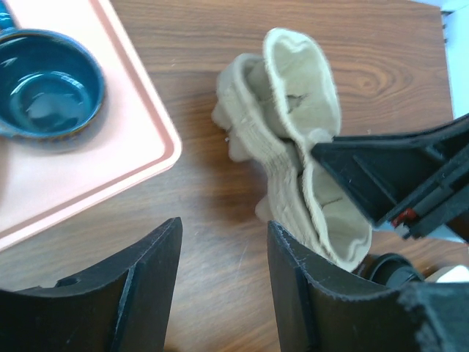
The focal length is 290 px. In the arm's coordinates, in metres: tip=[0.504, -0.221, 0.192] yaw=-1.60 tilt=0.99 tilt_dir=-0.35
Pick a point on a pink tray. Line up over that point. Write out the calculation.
Pink tray: at (46, 187)
Spot straight below the gripper: (157, 212)
Error right in the image ≈ -0.099 m
Error up in the image ≈ 0.023 m
Image right, in the arm's axes = (cos(yaw), sin(yaw)) = (cos(-1.60), sin(-1.60)) = (-0.029, -1.000)
Image up, in the arm's axes = (-sin(yaw), cos(yaw)) = (1.000, -0.029)
Move = error right × image right + error up × image up = -0.099 × (-0.029, -1.000) + 0.023 × (1.000, -0.029) = (0.026, 0.098) m
Goal = tip + move = (0.504, -0.221) + (0.026, 0.098) = (0.530, -0.123) m
Length of the move = √(0.026² + 0.098²) = 0.101 m
Already lined up (within 0.02 m)? 0.101 ≥ 0.02, so no
